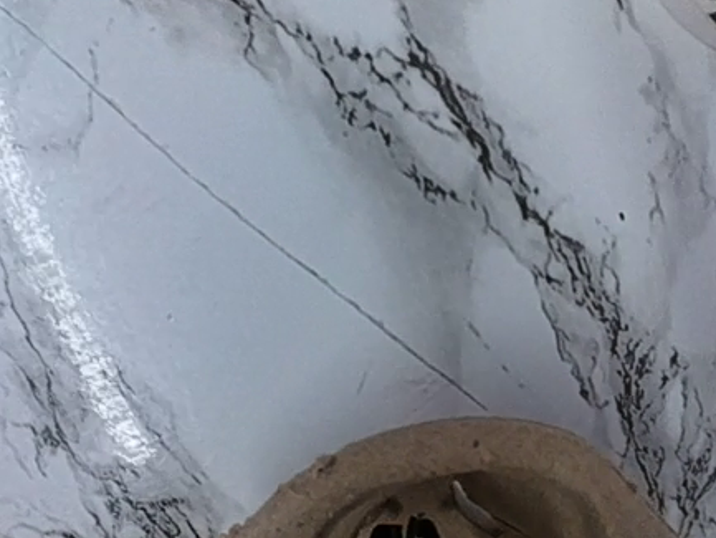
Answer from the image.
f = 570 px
Need depth of the point at (x=179, y=192) from the camera. Answer: around 11.6 cm
What distance separates the brown pulp cup carrier located at (x=543, y=505) from the camera? Answer: around 9.4 cm
Distance from camera to the point at (x=548, y=269): does it exceed 28 cm? Answer yes or no. Answer: no
Please tell me the depth of the point at (x=257, y=267) as seen from the camera. Answer: around 11.9 cm
Length of the straight line joining the point at (x=257, y=267) and the brown pulp cup carrier located at (x=543, y=505)? Answer: around 7.4 cm
Find the distance between the point at (x=338, y=429) and the camera. Answer: around 12.6 cm
Tell me how far into the scene the point at (x=10, y=499) sits, measured from the camera. Answer: around 12.5 cm
distance from camera to the point at (x=114, y=335)? Answer: around 12.0 cm
